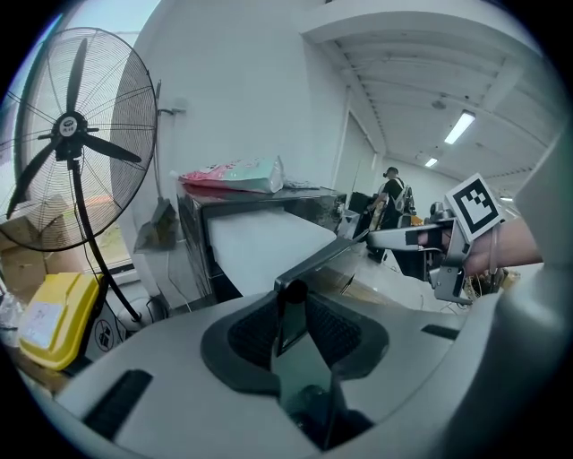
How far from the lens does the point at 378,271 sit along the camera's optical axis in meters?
2.025

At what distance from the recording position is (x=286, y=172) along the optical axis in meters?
1.247

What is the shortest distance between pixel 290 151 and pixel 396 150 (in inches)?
194.43

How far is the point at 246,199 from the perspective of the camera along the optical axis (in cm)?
23.3

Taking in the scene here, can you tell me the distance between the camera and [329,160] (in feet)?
5.685

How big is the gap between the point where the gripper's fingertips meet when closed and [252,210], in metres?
0.178

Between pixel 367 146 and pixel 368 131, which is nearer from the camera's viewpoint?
pixel 368 131

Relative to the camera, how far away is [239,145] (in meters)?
0.824

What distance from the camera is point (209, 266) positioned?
0.726ft

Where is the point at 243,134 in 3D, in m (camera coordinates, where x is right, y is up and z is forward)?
(-0.314, 0.646, 0.804)

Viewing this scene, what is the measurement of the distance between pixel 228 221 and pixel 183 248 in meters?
0.646

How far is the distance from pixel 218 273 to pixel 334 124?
2.085 meters

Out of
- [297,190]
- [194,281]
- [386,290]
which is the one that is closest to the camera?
[297,190]

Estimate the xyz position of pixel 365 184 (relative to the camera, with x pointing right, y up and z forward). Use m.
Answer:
(2.606, 1.472, 4.077)

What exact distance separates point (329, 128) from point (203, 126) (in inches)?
58.48

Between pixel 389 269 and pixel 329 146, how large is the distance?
235.4cm

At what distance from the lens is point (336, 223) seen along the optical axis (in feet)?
1.826

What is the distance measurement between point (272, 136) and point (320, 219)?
36.62 inches

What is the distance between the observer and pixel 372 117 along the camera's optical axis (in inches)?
87.95

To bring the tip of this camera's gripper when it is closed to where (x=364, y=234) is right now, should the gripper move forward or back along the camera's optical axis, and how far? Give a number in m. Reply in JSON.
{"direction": "forward", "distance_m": 0.087}

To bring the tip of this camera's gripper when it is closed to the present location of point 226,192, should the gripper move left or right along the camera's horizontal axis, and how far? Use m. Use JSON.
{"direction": "left", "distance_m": 0.134}

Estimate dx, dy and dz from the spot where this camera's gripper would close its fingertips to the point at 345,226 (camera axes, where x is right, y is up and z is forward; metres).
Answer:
(0.691, 0.072, 1.479)

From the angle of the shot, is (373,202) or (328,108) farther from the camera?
(373,202)

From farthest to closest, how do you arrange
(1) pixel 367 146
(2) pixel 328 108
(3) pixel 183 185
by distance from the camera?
1. (1) pixel 367 146
2. (2) pixel 328 108
3. (3) pixel 183 185

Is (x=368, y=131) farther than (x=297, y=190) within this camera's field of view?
Yes

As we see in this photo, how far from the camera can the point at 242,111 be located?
0.717 m

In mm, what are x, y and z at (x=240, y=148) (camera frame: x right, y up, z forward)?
(-334, 555, 835)
